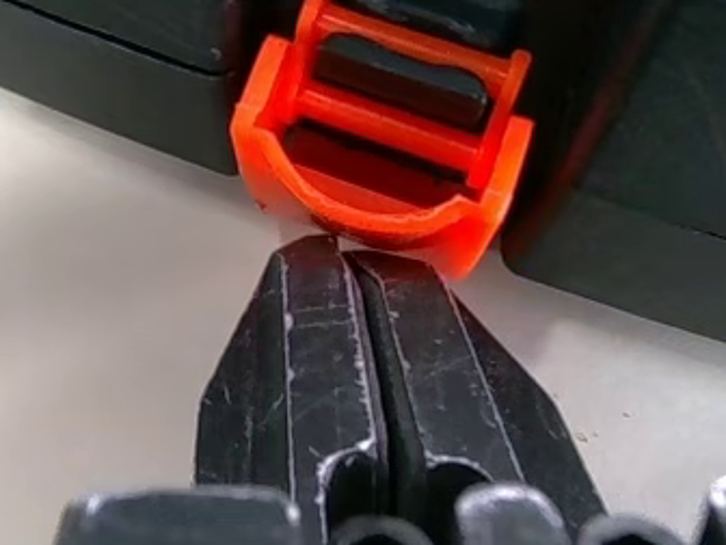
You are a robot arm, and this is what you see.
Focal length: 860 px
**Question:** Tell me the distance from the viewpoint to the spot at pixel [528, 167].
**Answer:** 3.9 in.

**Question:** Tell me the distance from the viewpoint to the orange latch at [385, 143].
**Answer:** 3.5 in.

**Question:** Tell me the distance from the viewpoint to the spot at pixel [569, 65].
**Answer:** 3.4 in.

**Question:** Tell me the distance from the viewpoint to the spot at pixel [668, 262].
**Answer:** 3.7 in.

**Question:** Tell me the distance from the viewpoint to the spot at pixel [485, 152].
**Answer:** 3.5 in.

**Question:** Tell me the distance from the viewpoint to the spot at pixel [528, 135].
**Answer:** 3.4 in.

